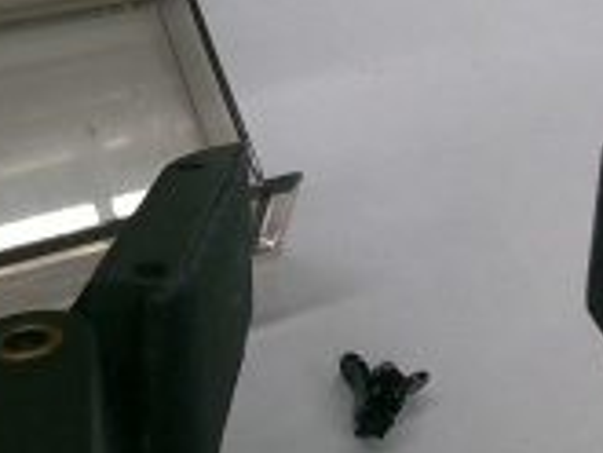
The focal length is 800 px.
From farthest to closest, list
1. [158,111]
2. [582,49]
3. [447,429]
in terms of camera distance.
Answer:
[582,49] > [158,111] > [447,429]

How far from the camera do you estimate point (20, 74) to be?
0.556 feet

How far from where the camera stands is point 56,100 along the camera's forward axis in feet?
0.55

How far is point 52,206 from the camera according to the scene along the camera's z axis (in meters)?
0.16

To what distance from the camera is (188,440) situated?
3.17 inches

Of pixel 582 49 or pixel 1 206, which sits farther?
pixel 582 49

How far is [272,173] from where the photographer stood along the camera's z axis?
16.7 cm

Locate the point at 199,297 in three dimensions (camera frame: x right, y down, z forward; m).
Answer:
(-0.010, 0.007, 0.081)

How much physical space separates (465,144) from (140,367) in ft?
0.38

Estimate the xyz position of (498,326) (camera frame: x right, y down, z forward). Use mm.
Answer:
(40, 20, 158)

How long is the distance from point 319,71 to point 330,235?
0.04 meters

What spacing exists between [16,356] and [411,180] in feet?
0.37

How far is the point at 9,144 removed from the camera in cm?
16.2

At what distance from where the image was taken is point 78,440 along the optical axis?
0.06 metres

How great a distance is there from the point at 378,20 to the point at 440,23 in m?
0.02

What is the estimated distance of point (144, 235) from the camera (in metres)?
0.09

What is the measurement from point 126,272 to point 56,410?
0.060 feet

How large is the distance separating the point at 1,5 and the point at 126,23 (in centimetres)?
2.6

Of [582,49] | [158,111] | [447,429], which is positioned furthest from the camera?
[582,49]

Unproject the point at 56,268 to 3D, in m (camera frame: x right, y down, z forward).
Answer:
(-0.038, 0.006, 0.127)

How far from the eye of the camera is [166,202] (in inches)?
3.66
